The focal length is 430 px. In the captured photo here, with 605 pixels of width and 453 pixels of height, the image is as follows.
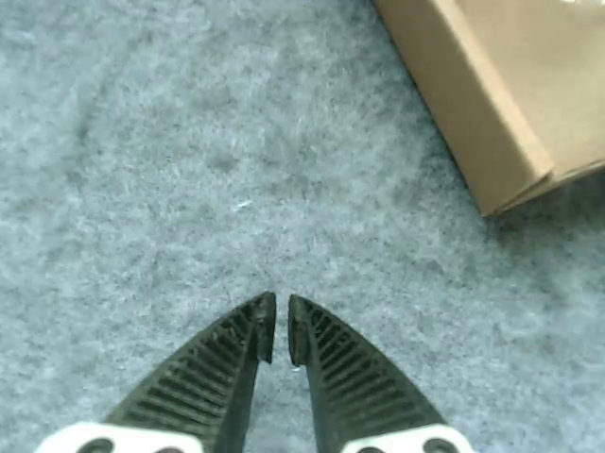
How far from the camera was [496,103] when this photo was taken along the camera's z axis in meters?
0.107

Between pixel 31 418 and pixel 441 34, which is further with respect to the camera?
pixel 31 418

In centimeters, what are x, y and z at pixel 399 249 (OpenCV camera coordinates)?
(2.9, 0.8, 14.3)

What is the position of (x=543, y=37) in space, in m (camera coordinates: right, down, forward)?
(0.081, -0.067, 0.151)

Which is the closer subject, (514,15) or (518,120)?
(518,120)

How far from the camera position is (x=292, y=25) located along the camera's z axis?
160 mm

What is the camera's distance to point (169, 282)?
0.485ft

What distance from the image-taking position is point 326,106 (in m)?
0.154

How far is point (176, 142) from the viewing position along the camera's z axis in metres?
0.156

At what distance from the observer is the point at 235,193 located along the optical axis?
0.151 metres

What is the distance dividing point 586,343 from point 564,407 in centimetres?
2.1

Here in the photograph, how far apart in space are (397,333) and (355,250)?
30mm

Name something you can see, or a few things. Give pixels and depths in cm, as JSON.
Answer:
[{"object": "box", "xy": [491, 123], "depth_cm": 11.2}]

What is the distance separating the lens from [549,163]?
0.103m

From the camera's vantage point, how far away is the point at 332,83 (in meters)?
0.155

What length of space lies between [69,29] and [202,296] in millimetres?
119

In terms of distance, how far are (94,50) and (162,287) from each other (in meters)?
0.096
